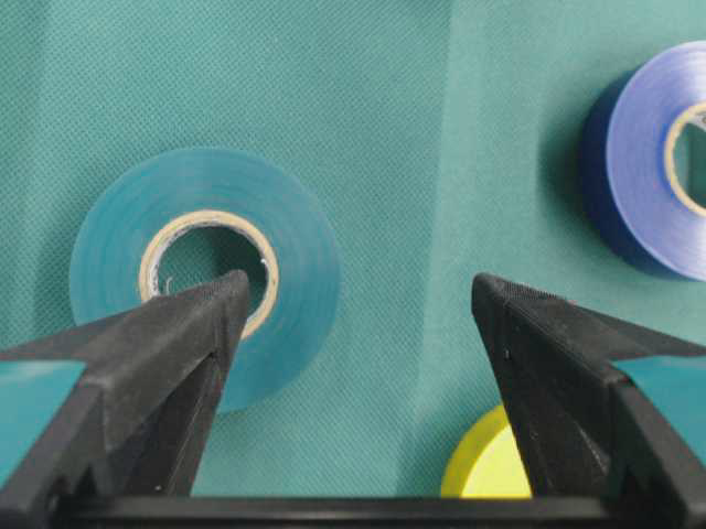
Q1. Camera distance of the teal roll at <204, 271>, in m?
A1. 0.205 m.

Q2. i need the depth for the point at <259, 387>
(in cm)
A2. 19.0 cm.

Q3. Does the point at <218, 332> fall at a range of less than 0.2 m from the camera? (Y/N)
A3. Y.

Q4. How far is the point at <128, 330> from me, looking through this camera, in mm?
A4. 117 mm.

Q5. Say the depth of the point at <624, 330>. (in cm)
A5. 11.7 cm.

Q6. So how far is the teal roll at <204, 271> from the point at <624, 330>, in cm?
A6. 12.5 cm.

